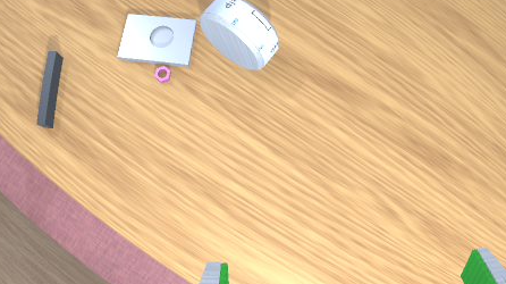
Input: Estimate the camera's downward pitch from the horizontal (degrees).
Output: About 80 degrees
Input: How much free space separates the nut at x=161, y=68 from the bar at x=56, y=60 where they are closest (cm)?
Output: About 12.1 cm
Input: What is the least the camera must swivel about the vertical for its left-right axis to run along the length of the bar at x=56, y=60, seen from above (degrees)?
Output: About 88 degrees
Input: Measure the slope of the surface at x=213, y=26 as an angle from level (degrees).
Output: About 89 degrees
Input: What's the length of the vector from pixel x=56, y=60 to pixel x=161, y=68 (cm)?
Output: About 12.8 cm
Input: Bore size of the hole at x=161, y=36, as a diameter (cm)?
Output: About 2.8 cm
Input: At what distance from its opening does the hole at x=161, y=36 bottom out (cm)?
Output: About 0.6 cm
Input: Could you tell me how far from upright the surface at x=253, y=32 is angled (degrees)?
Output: About 62 degrees
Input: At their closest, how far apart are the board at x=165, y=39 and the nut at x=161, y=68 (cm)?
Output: About 0.4 cm
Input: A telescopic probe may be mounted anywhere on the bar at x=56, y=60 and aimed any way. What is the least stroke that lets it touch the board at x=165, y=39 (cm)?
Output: About 7.4 cm
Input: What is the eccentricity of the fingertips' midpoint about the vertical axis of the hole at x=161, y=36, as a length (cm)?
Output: About 23.5 cm
